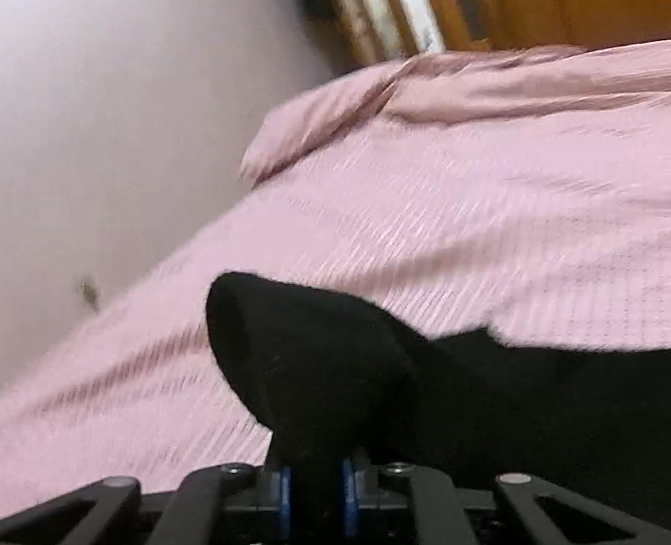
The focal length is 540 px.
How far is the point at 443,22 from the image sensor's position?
3142 mm

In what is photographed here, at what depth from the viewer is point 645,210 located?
1.368 feet

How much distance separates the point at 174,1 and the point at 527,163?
205.6 centimetres

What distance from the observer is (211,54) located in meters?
2.28

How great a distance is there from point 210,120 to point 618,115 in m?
1.88

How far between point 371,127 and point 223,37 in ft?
5.45

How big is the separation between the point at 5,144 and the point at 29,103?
0.18 m

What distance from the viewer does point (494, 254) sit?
446 millimetres

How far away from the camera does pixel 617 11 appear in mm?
2102

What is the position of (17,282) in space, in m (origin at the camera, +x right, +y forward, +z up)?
(-1.013, 1.502, -0.012)

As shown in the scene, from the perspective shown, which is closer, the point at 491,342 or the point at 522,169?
the point at 491,342

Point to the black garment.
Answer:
(303, 368)

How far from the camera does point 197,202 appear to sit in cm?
215.7

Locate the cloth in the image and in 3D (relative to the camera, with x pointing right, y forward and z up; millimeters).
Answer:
(627,419), at (153, 243, -73)

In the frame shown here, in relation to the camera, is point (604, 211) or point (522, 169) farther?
point (522, 169)

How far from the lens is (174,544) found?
0.214 feet

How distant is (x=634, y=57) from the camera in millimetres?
836

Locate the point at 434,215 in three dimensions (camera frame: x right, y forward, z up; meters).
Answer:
(0.106, 0.570, 0.063)

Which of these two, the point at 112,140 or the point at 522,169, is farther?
the point at 112,140
